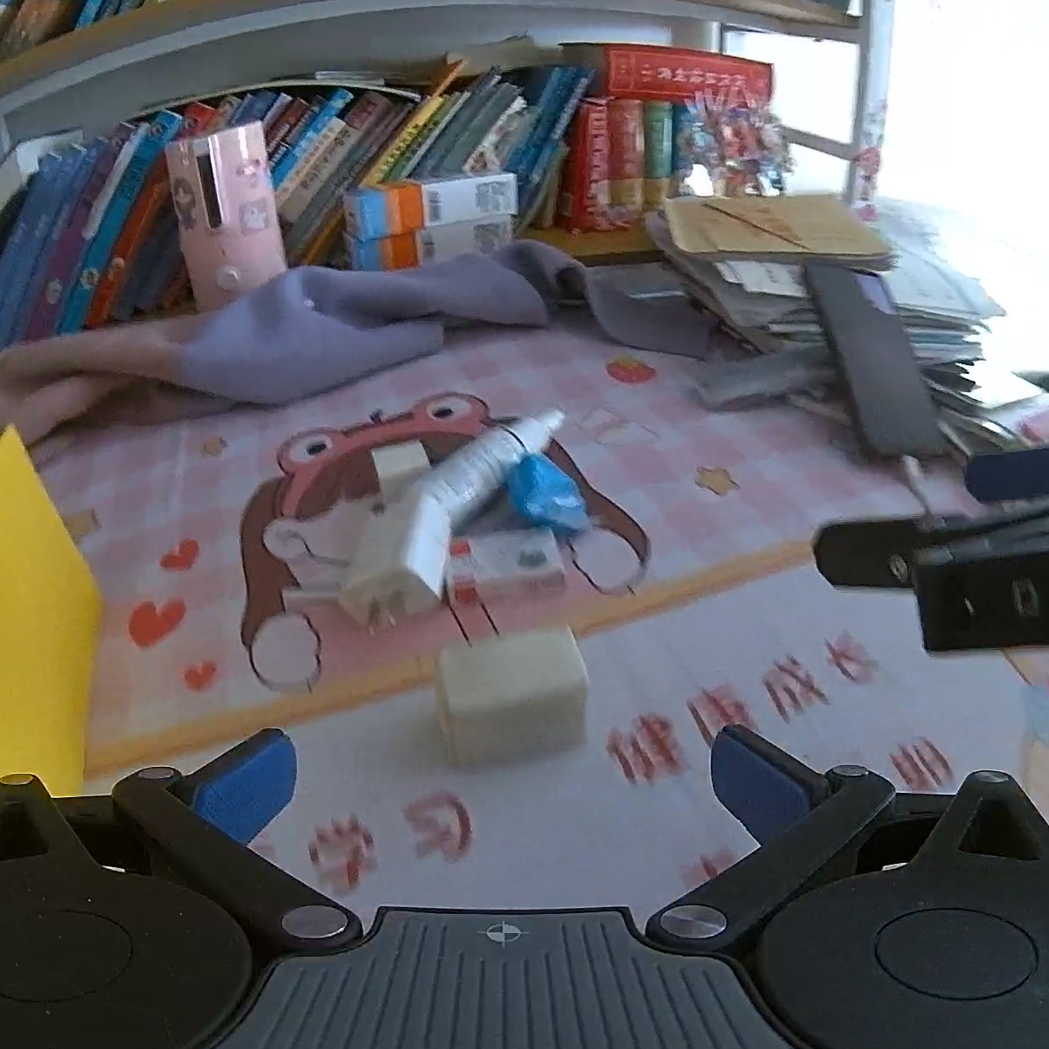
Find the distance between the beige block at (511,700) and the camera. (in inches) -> 8.6 in from the camera.
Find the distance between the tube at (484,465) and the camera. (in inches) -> 12.8 in from the camera.
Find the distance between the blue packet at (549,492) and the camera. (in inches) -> 12.4 in from the camera.
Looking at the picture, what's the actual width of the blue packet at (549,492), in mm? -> About 47 mm across.
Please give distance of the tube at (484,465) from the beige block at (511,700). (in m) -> Just about 0.147 m.
